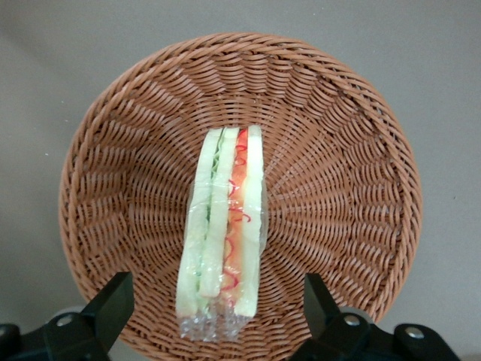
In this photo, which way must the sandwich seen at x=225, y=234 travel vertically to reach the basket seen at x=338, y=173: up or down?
up
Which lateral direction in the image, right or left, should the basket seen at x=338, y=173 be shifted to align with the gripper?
left
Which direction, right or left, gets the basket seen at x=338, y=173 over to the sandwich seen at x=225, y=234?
left
